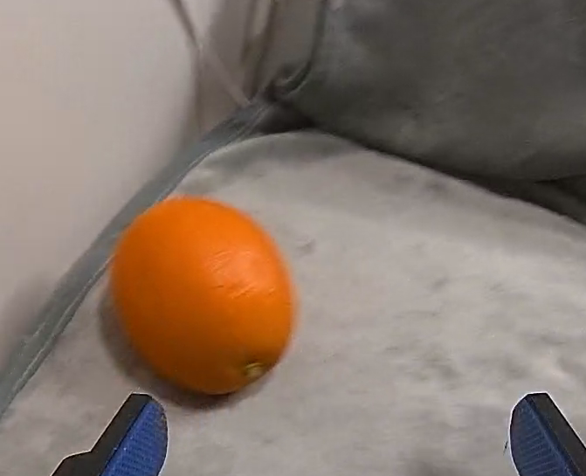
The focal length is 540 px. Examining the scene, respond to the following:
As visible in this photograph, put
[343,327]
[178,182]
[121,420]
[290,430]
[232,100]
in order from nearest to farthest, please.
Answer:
[121,420] < [290,430] < [343,327] < [178,182] < [232,100]

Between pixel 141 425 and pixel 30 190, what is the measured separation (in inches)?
4.47

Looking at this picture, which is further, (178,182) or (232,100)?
(232,100)

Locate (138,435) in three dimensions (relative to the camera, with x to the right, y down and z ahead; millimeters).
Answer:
(-32, 40, 102)

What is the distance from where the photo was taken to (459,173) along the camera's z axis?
351 mm

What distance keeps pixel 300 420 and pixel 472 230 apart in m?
0.171

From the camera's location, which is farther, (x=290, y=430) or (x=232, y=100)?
(x=232, y=100)

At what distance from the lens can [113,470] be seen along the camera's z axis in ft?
0.290

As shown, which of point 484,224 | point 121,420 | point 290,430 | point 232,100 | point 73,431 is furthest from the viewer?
point 232,100

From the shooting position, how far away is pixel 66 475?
0.278ft

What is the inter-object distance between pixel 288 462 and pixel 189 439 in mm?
35

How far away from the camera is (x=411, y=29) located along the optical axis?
0.309 meters

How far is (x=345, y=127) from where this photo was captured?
33.8 centimetres

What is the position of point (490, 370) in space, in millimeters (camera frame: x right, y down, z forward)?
(87, 59, 222)

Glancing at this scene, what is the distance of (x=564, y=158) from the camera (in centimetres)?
31.4

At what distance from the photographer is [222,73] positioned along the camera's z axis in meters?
0.316

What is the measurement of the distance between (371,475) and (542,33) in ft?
0.882

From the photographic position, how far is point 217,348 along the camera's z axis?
0.168m

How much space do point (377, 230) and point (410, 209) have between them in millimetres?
35

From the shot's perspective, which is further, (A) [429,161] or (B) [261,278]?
(A) [429,161]

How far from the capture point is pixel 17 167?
0.168 meters

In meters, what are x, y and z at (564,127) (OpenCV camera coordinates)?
(0.170, -0.071, 0.304)

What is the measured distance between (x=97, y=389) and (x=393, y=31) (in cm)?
25.6
